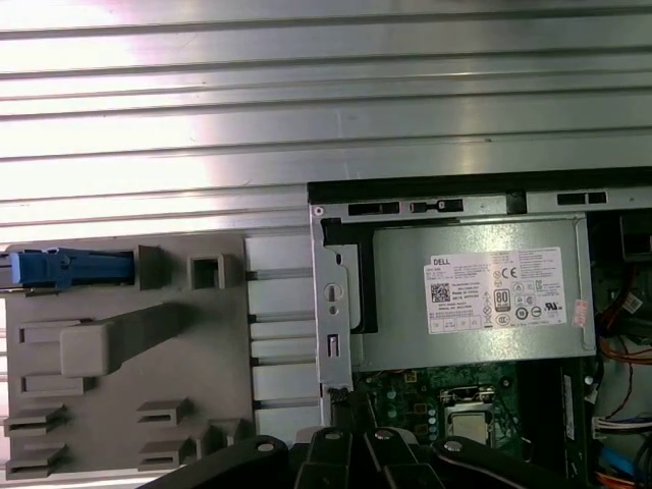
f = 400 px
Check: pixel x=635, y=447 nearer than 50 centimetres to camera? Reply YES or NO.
YES
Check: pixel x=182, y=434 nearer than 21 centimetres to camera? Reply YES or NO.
NO
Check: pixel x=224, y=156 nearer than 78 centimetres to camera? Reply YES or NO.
YES
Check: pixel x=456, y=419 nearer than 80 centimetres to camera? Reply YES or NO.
YES
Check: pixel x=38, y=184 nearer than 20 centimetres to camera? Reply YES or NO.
NO
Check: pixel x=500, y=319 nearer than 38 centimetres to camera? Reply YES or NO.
YES
